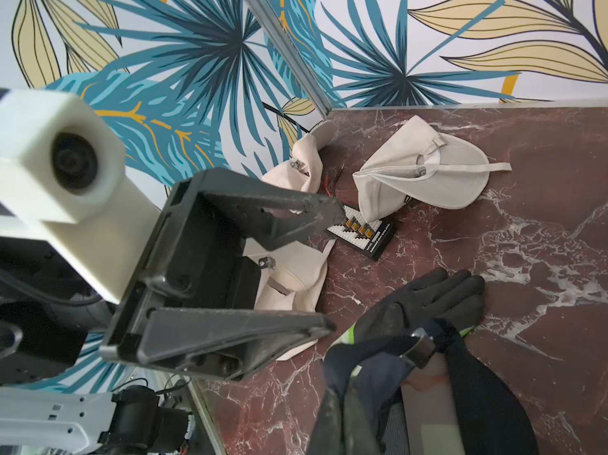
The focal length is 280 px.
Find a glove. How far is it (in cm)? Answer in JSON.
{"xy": [437, 296], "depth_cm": 36.9}
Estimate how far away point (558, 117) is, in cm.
42.0
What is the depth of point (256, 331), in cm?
12.0
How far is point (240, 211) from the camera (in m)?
0.169
